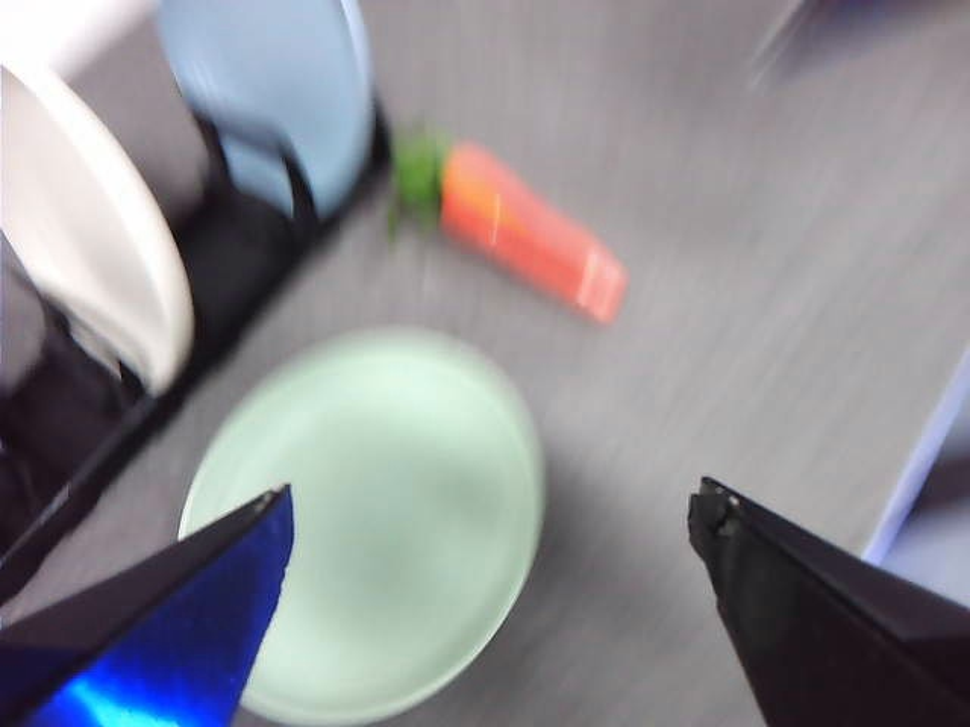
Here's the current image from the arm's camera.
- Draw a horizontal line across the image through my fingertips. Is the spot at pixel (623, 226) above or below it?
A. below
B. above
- B
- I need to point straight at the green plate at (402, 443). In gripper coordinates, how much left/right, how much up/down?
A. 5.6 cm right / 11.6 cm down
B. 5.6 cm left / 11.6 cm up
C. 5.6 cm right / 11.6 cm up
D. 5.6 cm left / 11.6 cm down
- D
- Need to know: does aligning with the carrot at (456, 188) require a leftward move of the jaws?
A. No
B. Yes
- B
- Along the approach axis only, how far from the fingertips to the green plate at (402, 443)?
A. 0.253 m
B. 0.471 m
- A
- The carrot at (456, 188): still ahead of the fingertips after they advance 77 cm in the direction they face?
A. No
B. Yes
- A
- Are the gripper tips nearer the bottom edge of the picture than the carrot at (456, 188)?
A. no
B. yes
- B
